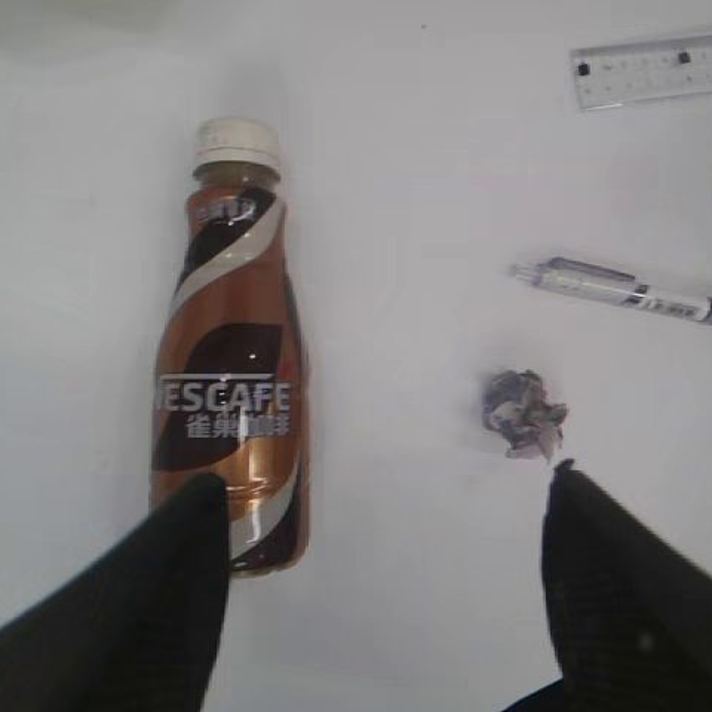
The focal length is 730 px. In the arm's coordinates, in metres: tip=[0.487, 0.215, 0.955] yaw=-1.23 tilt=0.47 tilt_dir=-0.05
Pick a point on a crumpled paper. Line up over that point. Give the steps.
Crumpled paper: at (522, 414)
Going straight down, the gripper lands at: (305, 443)
Error right in the image: about 0.093 m
Error up in the image: about 0.009 m
Image right, in the arm's axes = (cos(yaw), sin(yaw)) = (cos(-1.23), sin(-1.23)) = (0.334, -0.942)
Image up, in the arm's axes = (-sin(yaw), cos(yaw)) = (0.942, 0.334)
Move = error right * image right + error up * image up = 0.093 * (0.334, -0.942) + 0.009 * (0.942, 0.334) = (0.040, -0.085) m
New position = tip + move = (0.487, 0.215) + (0.040, -0.085) = (0.527, 0.130) m
Distance to move = sqrt(0.040^2 + (-0.085)^2) = 0.094 m
Already lined up (within 0.02 m)? 0.094 >= 0.02, so no
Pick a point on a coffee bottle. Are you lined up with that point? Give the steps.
Coffee bottle: at (233, 417)
Going straight down, the gripper lands at: (305, 443)
Error right in the image: about -0.025 m
Error up in the image: about 0.009 m
Image right, in the arm's axes = (cos(yaw), sin(yaw)) = (cos(-1.23), sin(-1.23)) = (0.334, -0.942)
Image up, in the arm's axes = (-sin(yaw), cos(yaw)) = (0.942, 0.334)
Move = error right * image right + error up * image up = -0.025 * (0.334, -0.942) + 0.009 * (0.942, 0.334) = (0.000, 0.027) m
New position = tip + move = (0.487, 0.215) + (0.000, 0.027) = (0.487, 0.242) m
Distance to move = sqrt(0.000^2 + 0.027^2) = 0.027 m
Lined up (within 0.02 m)? 0.027 >= 0.02, so no
